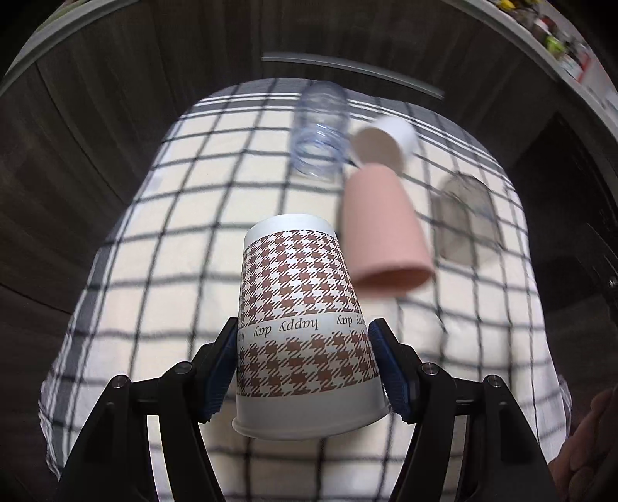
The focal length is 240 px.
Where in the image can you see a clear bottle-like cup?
(321, 135)

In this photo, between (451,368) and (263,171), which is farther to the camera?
(263,171)

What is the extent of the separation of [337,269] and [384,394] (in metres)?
0.058

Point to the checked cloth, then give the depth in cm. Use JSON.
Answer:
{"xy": [185, 239], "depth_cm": 21.3}

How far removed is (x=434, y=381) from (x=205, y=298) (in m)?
0.185

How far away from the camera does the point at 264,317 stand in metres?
0.088

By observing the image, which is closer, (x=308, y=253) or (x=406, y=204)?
(x=308, y=253)

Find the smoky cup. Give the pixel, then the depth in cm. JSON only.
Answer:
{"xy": [467, 216], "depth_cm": 21.5}

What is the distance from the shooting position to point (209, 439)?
0.145 m

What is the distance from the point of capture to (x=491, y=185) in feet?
0.963

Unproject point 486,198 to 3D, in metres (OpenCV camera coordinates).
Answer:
(0.205, -0.074, 0.206)

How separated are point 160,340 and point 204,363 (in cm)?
13.7

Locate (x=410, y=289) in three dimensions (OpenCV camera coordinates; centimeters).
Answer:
(9.0, 2.3, 19.3)

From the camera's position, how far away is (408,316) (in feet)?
0.665

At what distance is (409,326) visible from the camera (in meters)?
0.199

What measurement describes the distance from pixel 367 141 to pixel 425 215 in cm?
10.8

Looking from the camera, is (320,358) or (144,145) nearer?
(320,358)

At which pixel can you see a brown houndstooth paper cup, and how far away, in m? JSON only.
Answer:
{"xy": [297, 309], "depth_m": 0.086}

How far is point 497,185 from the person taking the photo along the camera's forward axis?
0.296m

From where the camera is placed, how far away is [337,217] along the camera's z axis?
9.39 inches

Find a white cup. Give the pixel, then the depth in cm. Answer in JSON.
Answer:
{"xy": [382, 149], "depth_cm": 22.1}

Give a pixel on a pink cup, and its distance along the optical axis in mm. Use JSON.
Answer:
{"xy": [382, 232], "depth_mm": 159}

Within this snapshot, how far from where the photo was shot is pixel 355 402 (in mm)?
71
